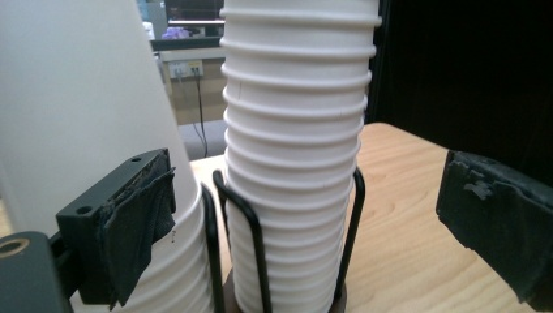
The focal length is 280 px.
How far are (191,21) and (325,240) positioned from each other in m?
1.819

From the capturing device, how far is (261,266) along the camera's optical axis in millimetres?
180

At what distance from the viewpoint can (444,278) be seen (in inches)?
10.56

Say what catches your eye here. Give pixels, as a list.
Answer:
- black wire holder (253,228)

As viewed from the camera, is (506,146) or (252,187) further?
(506,146)

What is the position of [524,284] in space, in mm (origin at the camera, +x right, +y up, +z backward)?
(60, -31, -68)

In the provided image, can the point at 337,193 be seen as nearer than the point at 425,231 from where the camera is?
Yes

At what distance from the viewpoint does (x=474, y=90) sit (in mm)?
1106

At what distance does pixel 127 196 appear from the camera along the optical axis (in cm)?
7.1

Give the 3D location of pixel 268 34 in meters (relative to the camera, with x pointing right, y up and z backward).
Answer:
(-0.004, 0.056, -0.129)

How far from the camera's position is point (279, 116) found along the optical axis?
14.1 cm

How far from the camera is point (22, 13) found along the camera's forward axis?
0.283 feet

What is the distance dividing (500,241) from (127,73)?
0.135 m

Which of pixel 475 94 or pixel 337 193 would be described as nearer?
pixel 337 193

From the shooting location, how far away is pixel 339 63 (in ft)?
0.440

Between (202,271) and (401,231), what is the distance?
0.833 feet

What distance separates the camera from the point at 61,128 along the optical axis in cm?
9.9

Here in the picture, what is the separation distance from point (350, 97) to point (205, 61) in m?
1.515
